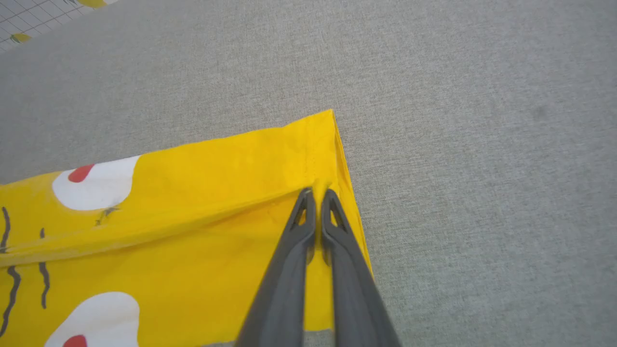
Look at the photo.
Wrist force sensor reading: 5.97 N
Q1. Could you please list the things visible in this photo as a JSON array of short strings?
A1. ["yellow cloth with white, red and black markings", "dark gripper fingers", "grey surface", "white gridded area with yellow marks in the corner"]

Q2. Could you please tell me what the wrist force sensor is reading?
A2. The wrist force sensor reads 5.97 N.

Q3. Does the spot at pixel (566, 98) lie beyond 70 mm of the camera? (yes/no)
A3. yes

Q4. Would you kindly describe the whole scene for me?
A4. A folded yellow cloth with white and red shapes and black wavy lines lies on a grey, fabric-like surface. Two dark gripper fingers reach in from the bottom of the view and meet at the cloth. A bit of a white gridded area with yellow marks shows in the top left corner.

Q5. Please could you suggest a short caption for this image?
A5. Gripper at a folded yellow cloth

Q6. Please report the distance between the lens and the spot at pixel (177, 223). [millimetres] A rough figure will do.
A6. 144 mm

